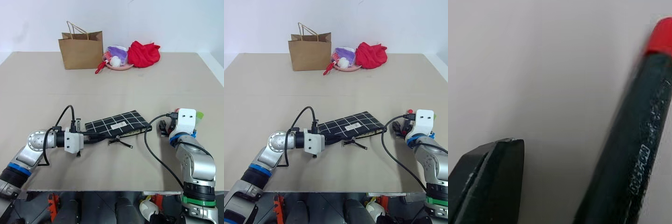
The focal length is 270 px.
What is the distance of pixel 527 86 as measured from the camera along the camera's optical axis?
4.68 inches

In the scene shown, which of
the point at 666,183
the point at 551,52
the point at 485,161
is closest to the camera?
the point at 485,161

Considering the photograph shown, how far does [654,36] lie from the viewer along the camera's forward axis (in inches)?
4.31

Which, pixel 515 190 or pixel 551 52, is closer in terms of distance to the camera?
pixel 515 190

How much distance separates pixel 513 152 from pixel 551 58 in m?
0.058

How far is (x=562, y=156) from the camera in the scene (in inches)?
3.90

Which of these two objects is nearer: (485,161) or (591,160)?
(485,161)

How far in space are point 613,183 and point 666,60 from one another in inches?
2.14

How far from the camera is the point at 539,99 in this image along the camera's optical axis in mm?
114

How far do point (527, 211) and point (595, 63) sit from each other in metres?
0.071

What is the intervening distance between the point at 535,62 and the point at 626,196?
0.249ft

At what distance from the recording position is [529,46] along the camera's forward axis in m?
0.131

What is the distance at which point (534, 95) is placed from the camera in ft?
0.380

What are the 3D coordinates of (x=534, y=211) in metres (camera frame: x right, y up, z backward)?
(-0.008, -0.033, -0.088)

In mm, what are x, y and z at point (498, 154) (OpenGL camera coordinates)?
(-17, -12, -75)

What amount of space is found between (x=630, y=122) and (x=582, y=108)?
28mm

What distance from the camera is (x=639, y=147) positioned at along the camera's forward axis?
0.082m

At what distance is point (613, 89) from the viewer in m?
0.115

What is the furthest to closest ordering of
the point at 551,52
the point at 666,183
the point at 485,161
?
the point at 551,52, the point at 666,183, the point at 485,161

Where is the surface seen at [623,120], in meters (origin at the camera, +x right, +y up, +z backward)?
(0.022, -0.003, -0.089)

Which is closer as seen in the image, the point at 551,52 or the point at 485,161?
the point at 485,161

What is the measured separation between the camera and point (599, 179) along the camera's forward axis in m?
0.079
